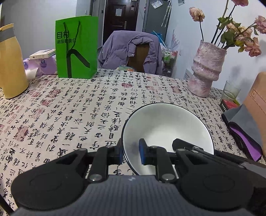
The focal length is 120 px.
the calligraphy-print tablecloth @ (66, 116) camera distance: 321 millimetres
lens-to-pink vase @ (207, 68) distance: 418 millimetres
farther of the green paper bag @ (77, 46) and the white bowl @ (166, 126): the green paper bag
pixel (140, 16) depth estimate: 3600 millimetres
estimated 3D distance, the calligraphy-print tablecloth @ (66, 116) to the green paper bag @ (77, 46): 301 millimetres
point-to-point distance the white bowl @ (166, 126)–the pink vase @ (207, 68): 404 millimetres
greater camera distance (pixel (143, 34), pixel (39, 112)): pixel (143, 34)
